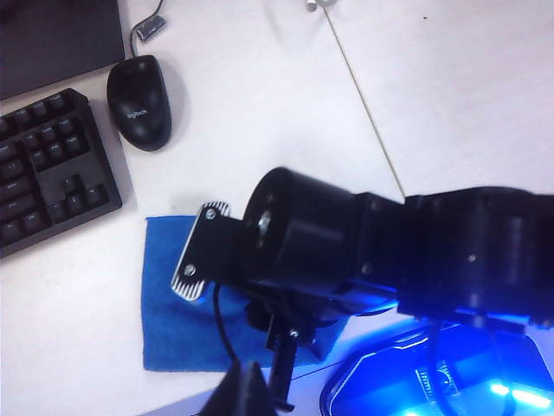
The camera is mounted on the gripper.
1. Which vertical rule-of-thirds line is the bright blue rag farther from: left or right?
right
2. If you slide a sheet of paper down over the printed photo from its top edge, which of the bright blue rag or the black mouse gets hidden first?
the black mouse
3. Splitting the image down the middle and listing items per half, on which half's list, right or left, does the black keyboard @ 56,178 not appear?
right
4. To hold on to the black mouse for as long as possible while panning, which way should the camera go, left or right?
left
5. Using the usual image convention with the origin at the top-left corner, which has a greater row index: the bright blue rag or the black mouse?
the bright blue rag
